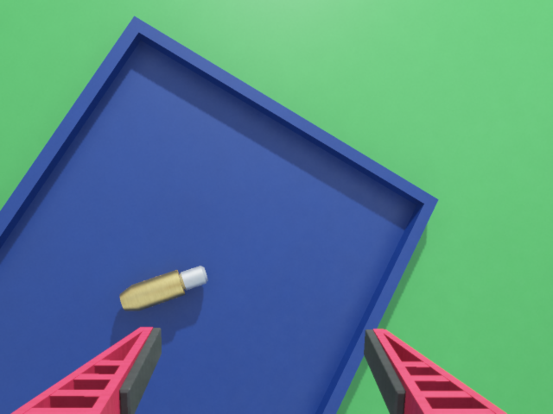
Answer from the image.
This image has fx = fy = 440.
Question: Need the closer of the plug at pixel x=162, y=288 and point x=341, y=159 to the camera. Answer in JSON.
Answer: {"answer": "plug at pixel x=162, y=288"}

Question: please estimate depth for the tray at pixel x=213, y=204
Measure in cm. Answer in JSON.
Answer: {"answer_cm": 25.2}

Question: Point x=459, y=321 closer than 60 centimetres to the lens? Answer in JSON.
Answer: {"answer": true}

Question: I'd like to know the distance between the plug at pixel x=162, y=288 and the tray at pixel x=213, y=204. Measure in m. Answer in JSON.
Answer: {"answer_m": 0.055}

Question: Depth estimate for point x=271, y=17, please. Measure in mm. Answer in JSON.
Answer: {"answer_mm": 274}

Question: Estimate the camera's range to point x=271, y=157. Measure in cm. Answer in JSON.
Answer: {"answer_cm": 26.1}

